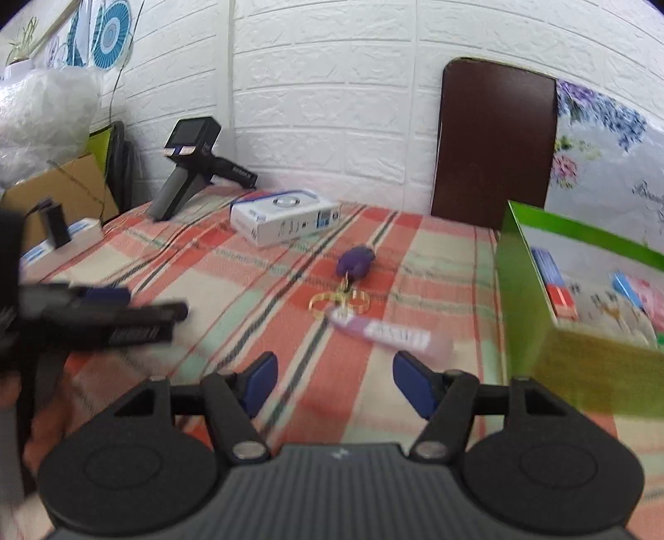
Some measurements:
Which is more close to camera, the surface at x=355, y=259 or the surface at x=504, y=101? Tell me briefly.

Looks like the surface at x=355, y=259.

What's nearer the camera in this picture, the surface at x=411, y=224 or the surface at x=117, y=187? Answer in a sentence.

The surface at x=411, y=224 sits closer.

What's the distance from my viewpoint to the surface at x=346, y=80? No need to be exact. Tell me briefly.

Close to 15 inches.

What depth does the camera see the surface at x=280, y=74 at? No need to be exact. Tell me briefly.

16 inches or so.

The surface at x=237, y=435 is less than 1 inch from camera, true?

no

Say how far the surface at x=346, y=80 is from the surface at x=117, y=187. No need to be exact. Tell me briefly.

Close to 21 inches.

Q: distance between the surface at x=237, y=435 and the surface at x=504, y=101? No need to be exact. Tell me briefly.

Somewhere around 18 inches.

